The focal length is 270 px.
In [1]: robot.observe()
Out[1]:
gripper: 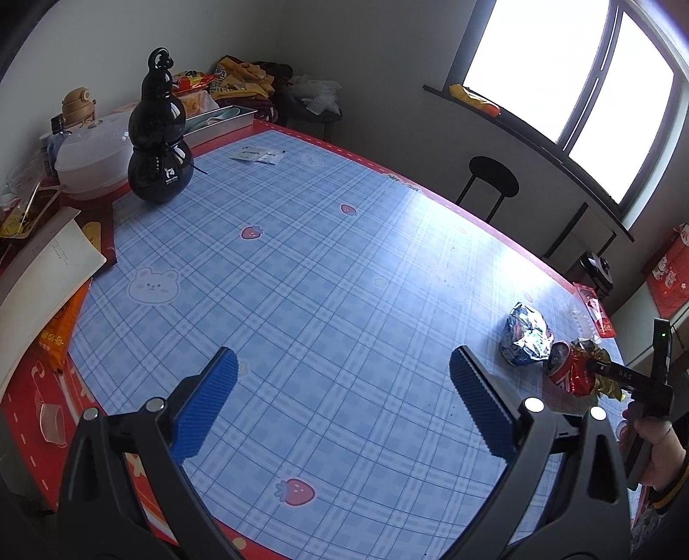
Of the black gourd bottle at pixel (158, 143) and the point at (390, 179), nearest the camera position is the black gourd bottle at pixel (158, 143).
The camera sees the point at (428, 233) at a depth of 17.1 inches.
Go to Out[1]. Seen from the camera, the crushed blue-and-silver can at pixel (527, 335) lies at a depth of 11.9 inches.
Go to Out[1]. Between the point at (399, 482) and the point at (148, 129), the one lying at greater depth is the point at (148, 129).
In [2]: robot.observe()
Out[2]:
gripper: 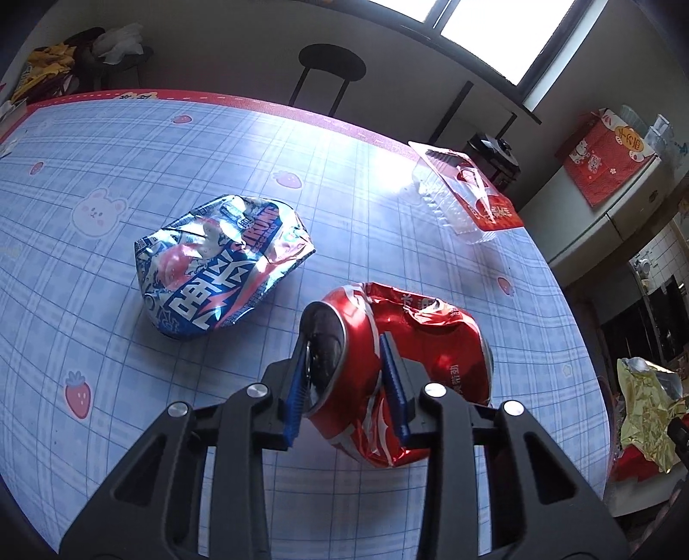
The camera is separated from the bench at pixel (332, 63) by 27.4 inches.
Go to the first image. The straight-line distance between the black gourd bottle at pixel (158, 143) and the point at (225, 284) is 8.4 inches.
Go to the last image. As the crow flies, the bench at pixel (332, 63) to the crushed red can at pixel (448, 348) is 38.1 inches.
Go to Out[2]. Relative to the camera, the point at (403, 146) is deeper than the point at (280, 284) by 7.8 inches.
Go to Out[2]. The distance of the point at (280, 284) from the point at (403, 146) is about 12.7 inches.
